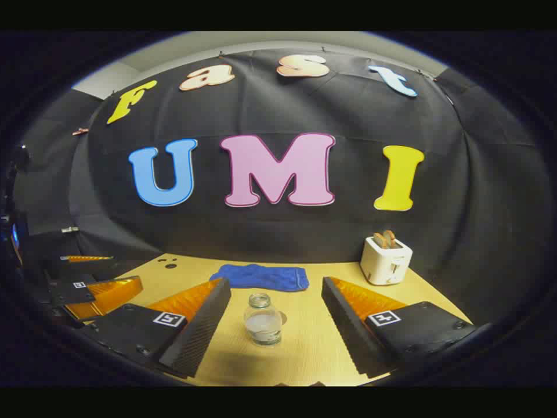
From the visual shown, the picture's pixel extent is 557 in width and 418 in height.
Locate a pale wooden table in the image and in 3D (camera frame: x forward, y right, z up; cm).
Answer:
(309, 355), at (29.1, 7.3, -35.3)

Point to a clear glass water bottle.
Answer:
(263,320)

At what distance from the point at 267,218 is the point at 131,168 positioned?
673mm

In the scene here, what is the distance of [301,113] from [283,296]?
2.353 ft

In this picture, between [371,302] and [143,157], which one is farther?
[143,157]

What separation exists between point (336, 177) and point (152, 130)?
31.42 inches

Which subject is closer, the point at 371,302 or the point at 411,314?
the point at 411,314

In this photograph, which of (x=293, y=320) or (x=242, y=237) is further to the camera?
(x=242, y=237)

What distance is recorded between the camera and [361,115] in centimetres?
60.2

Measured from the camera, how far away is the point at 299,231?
28.72 inches

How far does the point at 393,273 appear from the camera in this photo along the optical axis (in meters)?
0.549

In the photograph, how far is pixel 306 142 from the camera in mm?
642

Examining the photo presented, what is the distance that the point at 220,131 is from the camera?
2.116 feet

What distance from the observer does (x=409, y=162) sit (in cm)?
62.7

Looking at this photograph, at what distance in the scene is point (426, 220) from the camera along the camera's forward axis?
680 mm

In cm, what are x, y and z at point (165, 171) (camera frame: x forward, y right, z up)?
(67.4, -46.0, 18.7)

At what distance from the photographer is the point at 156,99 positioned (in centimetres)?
60.5

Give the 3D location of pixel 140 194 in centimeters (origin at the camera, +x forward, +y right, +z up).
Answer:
(68.5, -61.0, 9.0)

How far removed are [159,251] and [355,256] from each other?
94.0cm
